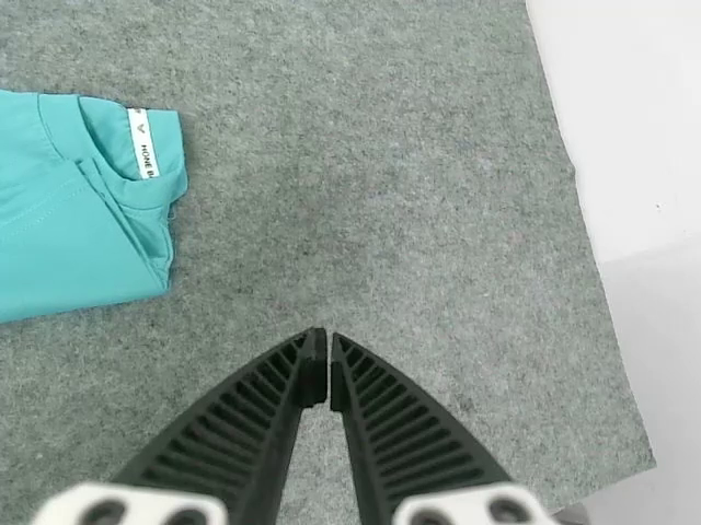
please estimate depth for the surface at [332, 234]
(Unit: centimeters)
37.0
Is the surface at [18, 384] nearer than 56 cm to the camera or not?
yes
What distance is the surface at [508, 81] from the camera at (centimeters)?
49.8
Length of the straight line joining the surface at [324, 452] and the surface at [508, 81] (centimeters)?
39.2
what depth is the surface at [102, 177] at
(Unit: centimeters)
28.5
